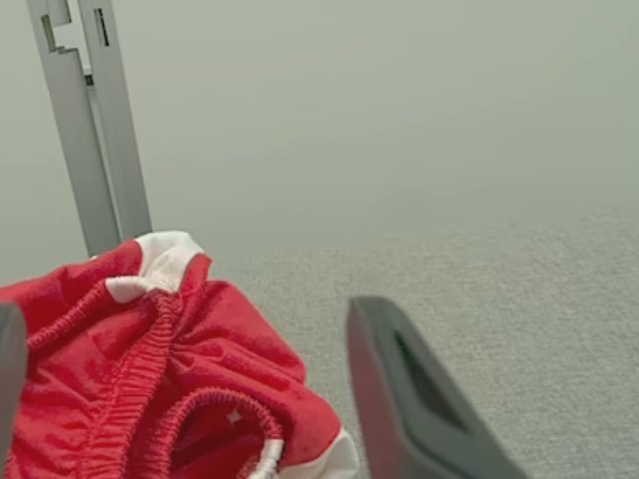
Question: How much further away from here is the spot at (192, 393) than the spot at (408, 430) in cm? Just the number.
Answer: 19.4

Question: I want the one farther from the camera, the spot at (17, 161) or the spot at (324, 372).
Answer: spot at (17, 161)

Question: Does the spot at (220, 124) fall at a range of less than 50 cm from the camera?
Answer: no

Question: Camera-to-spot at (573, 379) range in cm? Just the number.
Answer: 37.6

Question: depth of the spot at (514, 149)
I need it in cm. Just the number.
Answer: 84.7

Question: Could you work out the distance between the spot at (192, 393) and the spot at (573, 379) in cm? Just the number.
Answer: 17.7

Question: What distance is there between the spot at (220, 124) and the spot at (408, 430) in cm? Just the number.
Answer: 74.0

